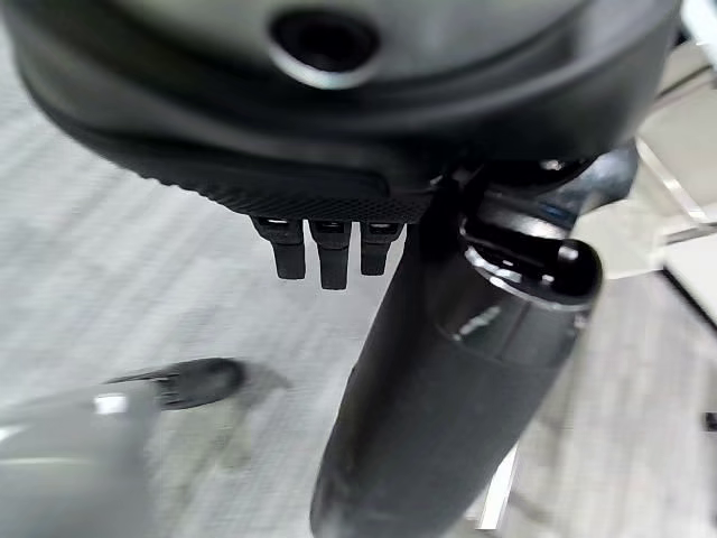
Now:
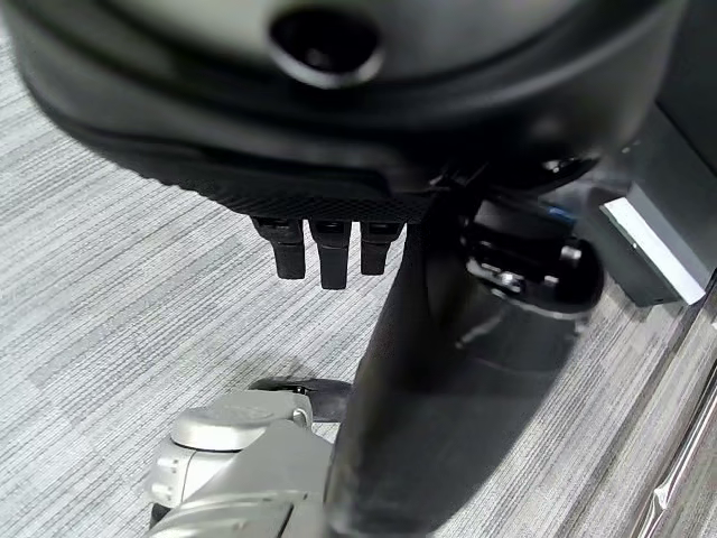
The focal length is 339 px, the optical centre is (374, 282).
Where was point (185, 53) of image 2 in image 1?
on the gripper
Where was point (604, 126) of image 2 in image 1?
on the gripper
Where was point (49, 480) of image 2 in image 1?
out of view
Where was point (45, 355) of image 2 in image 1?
out of view
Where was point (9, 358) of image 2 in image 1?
out of view
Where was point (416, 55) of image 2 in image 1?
on the gripper
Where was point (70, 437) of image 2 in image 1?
out of view
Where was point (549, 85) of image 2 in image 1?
on the gripper
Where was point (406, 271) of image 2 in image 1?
on the gripper
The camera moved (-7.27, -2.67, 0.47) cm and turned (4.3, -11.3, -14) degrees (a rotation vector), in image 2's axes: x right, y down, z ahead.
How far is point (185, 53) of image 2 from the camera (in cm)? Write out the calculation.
Same point in image 1: it moves with the camera, so can't triangulate
Estimated depth ~ 4.5 cm
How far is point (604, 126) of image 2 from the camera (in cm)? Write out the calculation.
Same point in image 1: it moves with the camera, so can't triangulate
Estimated depth ~ 5.4 cm
